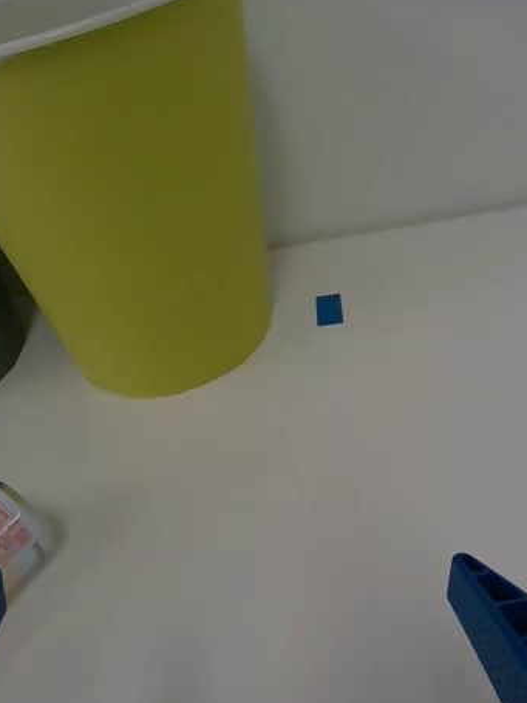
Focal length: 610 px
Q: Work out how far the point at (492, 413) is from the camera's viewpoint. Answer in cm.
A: roughly 36.3 centimetres
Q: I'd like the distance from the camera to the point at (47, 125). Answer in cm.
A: roughly 28.2 centimetres
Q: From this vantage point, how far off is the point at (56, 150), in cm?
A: roughly 29.1 centimetres
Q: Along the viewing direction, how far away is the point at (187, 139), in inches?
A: roughly 12.5 inches
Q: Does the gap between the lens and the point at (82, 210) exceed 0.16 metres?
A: yes
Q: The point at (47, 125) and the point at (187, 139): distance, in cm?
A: roughly 7.0 centimetres
